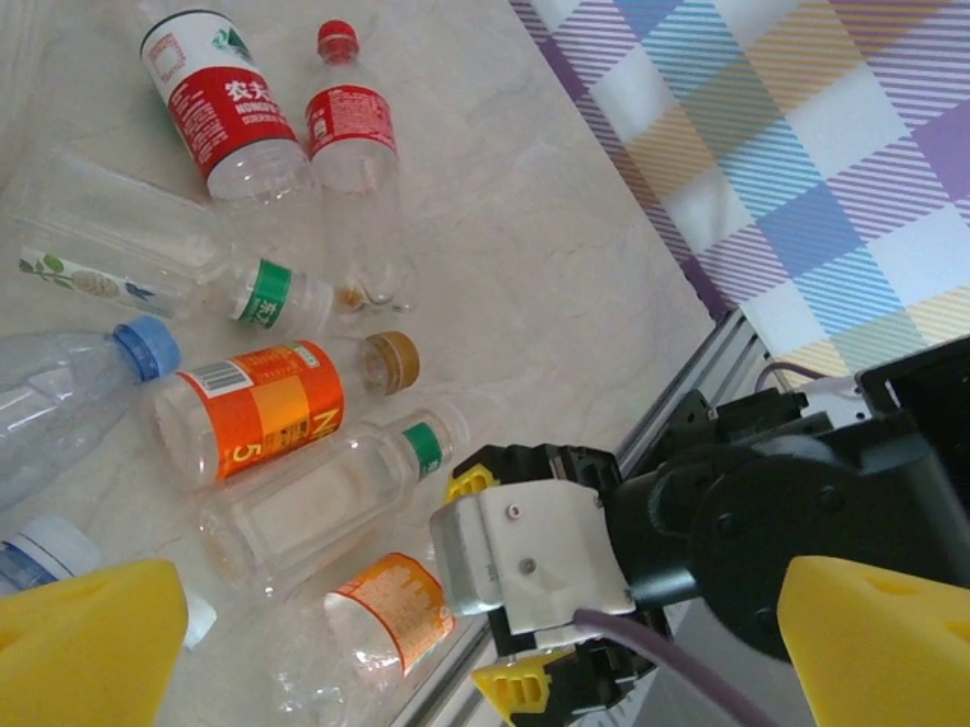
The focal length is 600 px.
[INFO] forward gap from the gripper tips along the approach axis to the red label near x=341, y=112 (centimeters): 37.0
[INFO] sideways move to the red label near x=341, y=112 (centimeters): 9.1 to the left
